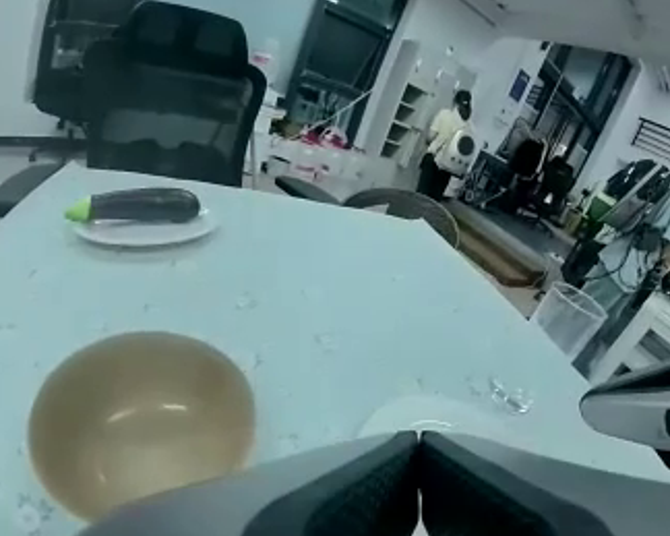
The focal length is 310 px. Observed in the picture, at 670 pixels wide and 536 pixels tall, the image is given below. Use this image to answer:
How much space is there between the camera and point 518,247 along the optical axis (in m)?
2.83

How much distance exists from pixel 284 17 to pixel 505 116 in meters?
3.05

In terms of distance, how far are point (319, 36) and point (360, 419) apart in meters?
3.87

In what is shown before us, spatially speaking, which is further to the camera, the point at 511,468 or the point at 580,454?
the point at 580,454

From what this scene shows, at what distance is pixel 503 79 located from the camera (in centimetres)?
347.2

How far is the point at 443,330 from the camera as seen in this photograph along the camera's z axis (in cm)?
35.6

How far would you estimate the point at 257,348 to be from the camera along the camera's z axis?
0.27 meters

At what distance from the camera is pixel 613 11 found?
5.264 ft

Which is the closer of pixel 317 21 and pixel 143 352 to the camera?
pixel 143 352

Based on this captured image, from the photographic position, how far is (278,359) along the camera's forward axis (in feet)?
0.86

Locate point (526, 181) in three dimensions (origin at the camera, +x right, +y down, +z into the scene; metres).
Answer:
(2.861, -1.381, 4.096)

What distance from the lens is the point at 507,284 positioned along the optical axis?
100.71 inches

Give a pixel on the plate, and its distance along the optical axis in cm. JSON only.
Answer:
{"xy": [462, 410], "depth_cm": 24.1}

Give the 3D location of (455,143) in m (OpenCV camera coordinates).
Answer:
(1.077, -1.172, 2.636)

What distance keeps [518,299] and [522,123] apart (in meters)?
3.16

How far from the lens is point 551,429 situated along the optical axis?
243 millimetres

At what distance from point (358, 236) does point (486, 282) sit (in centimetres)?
24.3

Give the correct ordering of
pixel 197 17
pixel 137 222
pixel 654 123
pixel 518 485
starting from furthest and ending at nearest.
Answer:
pixel 654 123 → pixel 197 17 → pixel 137 222 → pixel 518 485
